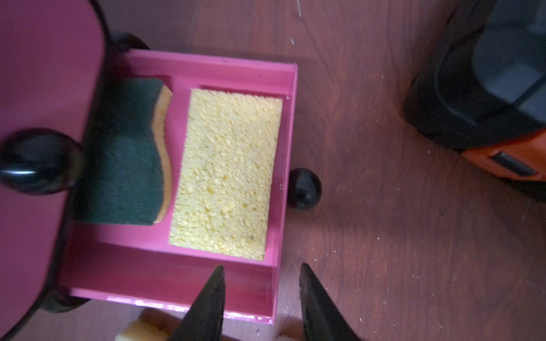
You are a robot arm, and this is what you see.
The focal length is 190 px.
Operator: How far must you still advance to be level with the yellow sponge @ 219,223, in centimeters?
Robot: It's 5.6 centimeters.
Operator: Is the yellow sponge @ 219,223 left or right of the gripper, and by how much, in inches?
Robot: Estimate: 1.4 inches to the left.
